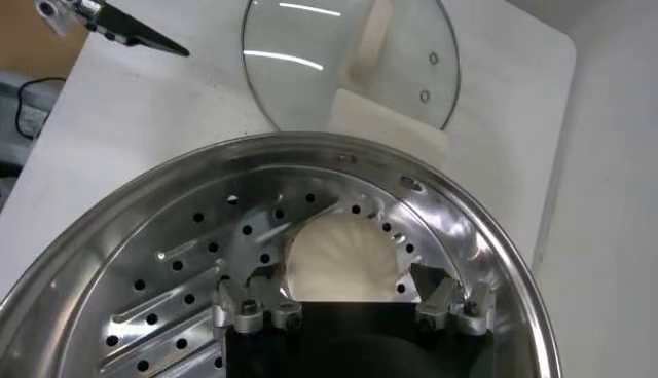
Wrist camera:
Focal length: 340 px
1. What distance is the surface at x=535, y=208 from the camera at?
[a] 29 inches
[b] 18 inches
b
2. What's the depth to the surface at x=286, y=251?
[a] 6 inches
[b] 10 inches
b
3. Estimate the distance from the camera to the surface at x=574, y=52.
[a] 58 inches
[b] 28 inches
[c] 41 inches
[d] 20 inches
d
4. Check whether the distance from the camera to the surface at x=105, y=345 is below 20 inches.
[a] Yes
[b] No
a
